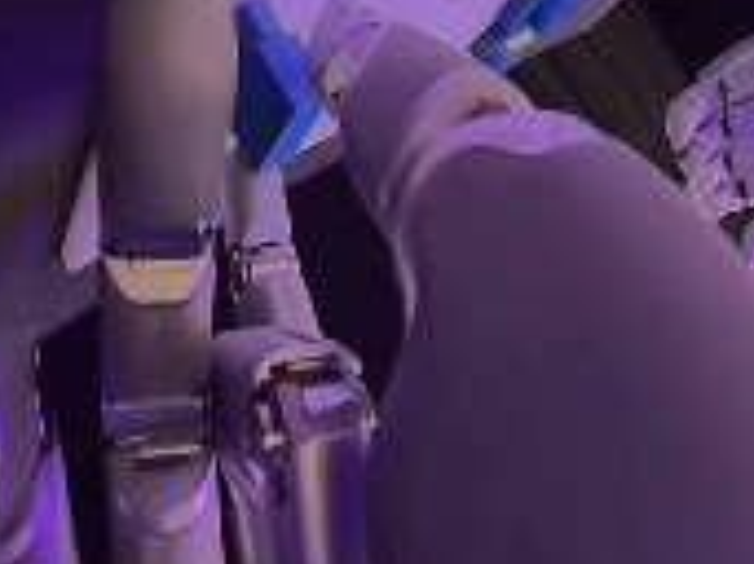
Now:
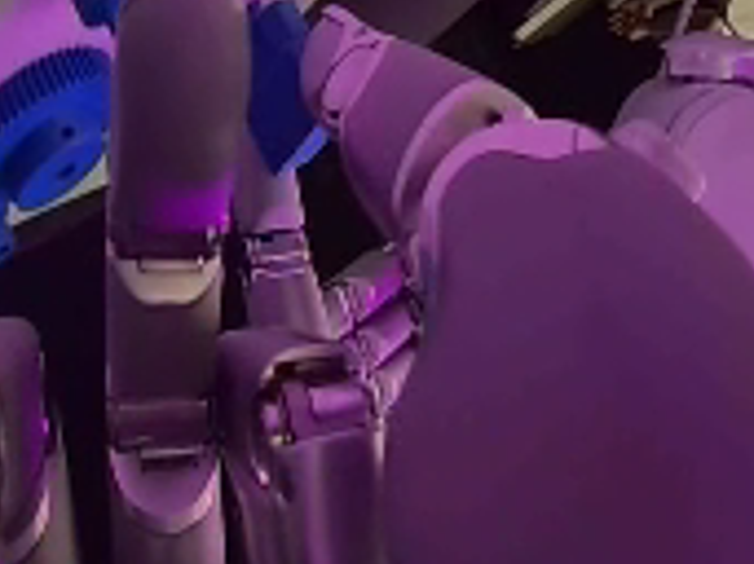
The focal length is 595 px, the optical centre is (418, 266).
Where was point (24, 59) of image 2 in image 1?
out of view
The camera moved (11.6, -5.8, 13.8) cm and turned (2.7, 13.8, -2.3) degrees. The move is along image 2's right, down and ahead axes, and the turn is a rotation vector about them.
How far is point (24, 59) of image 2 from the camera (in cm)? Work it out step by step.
In image 1: out of view, so can't triangulate
Depth ≈ 14.9 cm
